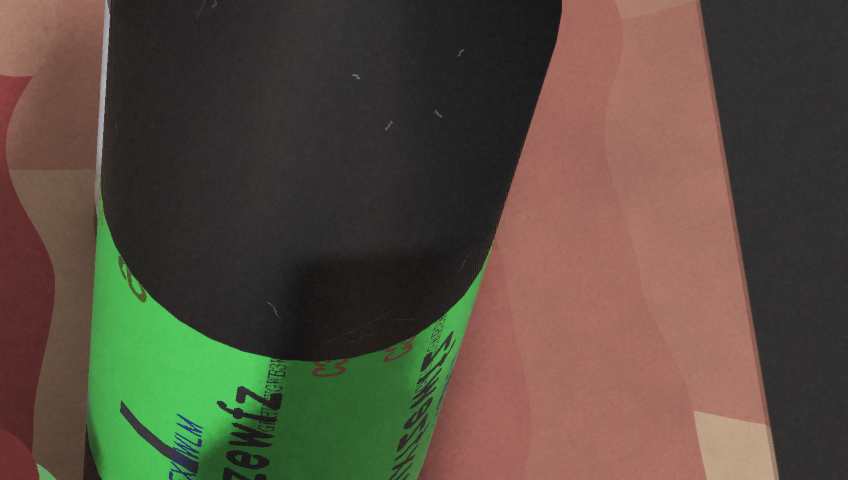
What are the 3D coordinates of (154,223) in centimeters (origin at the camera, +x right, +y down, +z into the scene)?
(-5.5, -0.3, 53.1)

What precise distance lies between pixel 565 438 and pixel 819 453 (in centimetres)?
73.4

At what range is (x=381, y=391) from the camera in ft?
1.890

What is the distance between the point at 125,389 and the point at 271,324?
0.074 meters

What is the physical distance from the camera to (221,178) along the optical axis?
0.499 meters

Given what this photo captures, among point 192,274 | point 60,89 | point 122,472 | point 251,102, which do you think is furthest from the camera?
point 60,89

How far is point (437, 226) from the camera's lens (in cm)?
51.8

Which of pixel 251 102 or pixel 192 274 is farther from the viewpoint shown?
pixel 192 274

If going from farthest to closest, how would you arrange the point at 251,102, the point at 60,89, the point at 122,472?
the point at 60,89 > the point at 122,472 > the point at 251,102

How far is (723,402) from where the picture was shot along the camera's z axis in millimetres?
740

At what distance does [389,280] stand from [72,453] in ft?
0.664

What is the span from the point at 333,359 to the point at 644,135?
0.821ft

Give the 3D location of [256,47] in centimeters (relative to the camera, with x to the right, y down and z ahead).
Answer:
(-3.1, -3.5, 47.6)

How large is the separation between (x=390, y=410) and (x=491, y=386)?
146 millimetres

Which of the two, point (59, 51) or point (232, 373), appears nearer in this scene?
point (232, 373)

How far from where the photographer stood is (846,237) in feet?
4.954

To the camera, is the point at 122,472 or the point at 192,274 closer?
the point at 192,274

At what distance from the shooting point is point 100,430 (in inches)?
25.17

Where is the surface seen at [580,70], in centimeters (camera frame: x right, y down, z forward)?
(4.7, -5.1, 79.1)

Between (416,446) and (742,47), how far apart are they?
0.973 meters

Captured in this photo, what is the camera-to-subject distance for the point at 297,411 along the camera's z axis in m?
0.573

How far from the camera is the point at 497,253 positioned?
75.4cm

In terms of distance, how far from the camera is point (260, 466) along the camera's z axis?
59.7 cm
